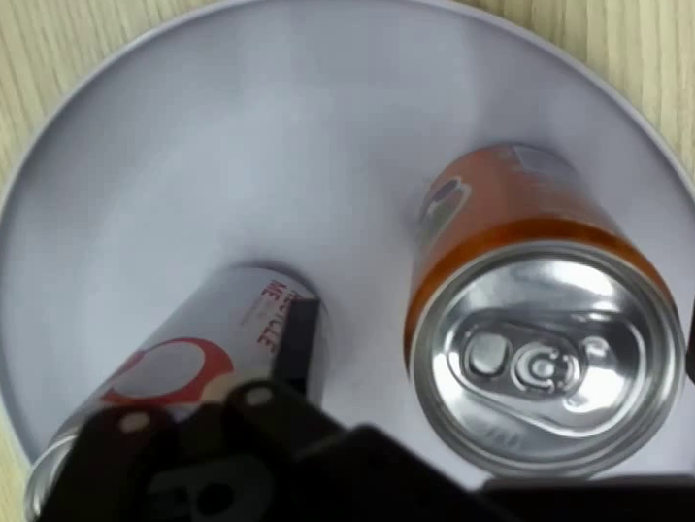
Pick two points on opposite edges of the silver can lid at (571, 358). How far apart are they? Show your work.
Actual span ≈ 5.5 cm
Opposite edges: (409, 358), (682, 358)
Span in the image = 682 − 409 = 273 px
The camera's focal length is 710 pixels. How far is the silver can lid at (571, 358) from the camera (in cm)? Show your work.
Distance from the camera = focal length × actual span ÷ span in the image = 710 × 5.5 ÷ 273 = 14.3 cm
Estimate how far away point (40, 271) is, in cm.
25.7
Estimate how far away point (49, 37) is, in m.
0.237
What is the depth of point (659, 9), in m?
0.215
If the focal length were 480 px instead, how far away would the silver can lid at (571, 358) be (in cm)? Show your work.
Distance from the camera = focal length × actual span ÷ span in the image = 480 × 5.5 ÷ 273 = 9.7 cm
